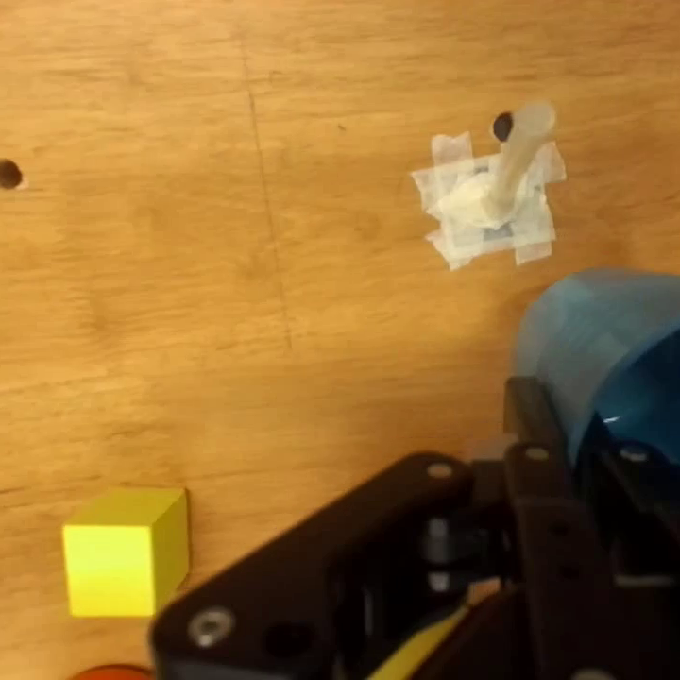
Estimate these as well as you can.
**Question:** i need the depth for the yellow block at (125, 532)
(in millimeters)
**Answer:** Roughly 223 mm.

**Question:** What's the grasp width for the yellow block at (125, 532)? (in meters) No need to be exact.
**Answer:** Just about 0.04 m.

